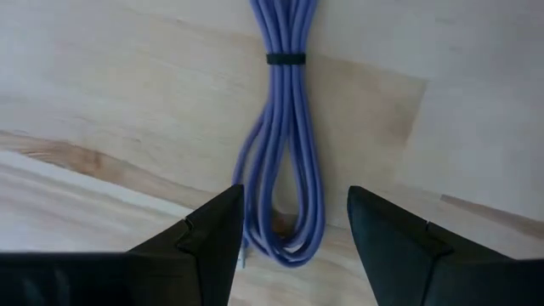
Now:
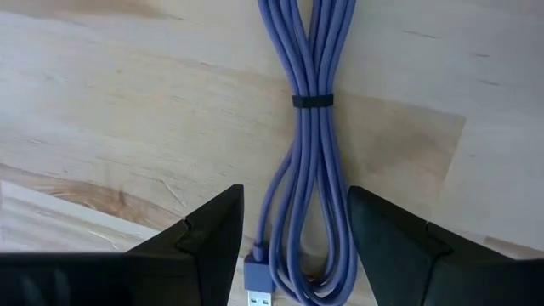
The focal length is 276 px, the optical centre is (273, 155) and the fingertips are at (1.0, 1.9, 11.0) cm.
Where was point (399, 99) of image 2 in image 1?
[366, 61]
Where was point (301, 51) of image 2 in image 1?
[275, 5]
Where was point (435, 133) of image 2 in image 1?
[399, 95]
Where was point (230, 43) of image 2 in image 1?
out of view
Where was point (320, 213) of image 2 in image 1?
[291, 173]
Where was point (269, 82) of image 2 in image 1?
[241, 39]
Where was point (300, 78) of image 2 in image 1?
[273, 34]
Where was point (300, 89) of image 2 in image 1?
[273, 45]
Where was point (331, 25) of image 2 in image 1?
out of view
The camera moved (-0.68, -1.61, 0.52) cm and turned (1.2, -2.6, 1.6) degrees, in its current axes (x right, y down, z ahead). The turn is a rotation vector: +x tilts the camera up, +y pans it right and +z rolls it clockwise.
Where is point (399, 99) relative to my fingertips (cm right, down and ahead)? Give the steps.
Match in image 1: (366, 61)
Lens distortion: small
Without the rotation = (366, 61) rotated by (-1.2, 2.6, -1.6) degrees = (377, 63)
Parallax in y = 63 - 99 = -36 px
Pixels from centre = 63 - 155 = -92 px
Depth = (focal length * move down - pixels from centre * move ahead) / parallax = (276 * (-1.61) - (-92) * 0.52) / (-36) = (-444.36 - (-47.84)) / (-36) = -396.52 / (-36) = 11.0 cm
Right of the camera = (x - centre x) * depth / focal length = (399 - 273) * 11.0 / 276 = 5.0 cm
Down from the camera = (y - centre y) * depth / focal length = (99 - 155) * 11.0 / 276 = -2.2 cm
Offset = (right, down, depth) - fingertips = (5.0, -2.2, 11.0) - (1.0, 1.9, 11.0) = (4.0, -4.1, 0.0) cm
Between the fingers? no
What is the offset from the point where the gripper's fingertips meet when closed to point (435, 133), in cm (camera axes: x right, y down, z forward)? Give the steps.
Match in image 1: (399, 95)
Lens distortion: small
Without the rotation = (399, 95) rotated by (-1.2, 2.6, -1.6) degrees = (412, 96)
Parallax in y = 96 - 133 = -37 px
Pixels from centre = 96 - 155 = -59 px
Depth = (focal length * move down - pixels from centre * move ahead) / parallax = (276 * (-1.61) - (-59) * 0.52) / (-37) = (-444.36 - (-30.68)) / (-37) = -413.68 / (-37) = 11.2 cm
Right of the camera = (x - centre x) * depth / focal length = (435 - 273) * 11.2 / 276 = 6.6 cm
Down from the camera = (y - centre y) * depth / focal length = (133 - 155) * 11.2 / 276 = -0.9 cm
Offset = (right, down, depth) - fingertips = (6.6, -0.9, 11.2) - (1.0, 1.9, 11.0) = (5.6, -2.8, 0.2) cm
Between the fingers? no
